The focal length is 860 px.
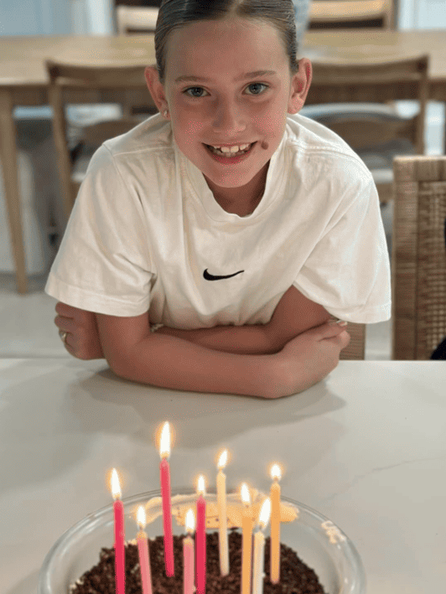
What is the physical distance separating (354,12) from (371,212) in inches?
105

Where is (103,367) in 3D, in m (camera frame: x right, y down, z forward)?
(-0.15, 0.09, 1.04)

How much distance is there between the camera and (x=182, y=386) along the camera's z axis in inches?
38.4

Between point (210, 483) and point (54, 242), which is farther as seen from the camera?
point (54, 242)

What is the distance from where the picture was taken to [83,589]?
58 centimetres

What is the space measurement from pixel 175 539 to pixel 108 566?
6 centimetres

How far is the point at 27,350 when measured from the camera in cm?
266

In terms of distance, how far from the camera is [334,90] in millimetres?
2693

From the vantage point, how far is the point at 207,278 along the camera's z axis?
3.61 ft

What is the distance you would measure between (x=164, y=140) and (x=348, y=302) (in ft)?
1.00

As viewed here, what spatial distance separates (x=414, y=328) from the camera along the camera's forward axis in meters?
1.43

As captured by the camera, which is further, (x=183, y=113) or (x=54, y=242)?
(x=54, y=242)

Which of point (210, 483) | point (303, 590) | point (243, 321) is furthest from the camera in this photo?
point (243, 321)

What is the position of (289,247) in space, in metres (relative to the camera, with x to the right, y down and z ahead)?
(0.08, -0.06, 1.08)

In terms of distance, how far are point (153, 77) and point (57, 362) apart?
36 cm

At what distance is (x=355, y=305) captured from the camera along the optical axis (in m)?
1.07

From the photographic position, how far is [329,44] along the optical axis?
3071mm

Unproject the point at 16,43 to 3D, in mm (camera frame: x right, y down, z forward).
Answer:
(-831, -1020, 3470)

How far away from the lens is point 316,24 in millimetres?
4689

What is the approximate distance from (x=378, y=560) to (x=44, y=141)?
2725 millimetres

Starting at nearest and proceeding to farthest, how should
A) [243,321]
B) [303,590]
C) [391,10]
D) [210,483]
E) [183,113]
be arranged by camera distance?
[303,590] → [210,483] → [183,113] → [243,321] → [391,10]

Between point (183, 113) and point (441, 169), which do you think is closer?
point (183, 113)

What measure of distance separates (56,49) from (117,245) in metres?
2.43
